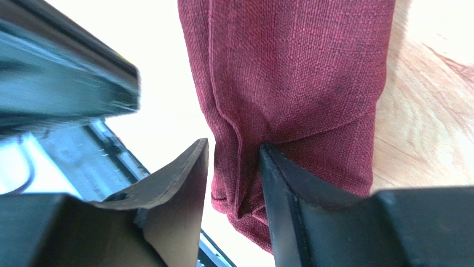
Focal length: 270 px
the cloth near x=286, y=22 sideways distance from gripper (centimeters; positive means right): 2
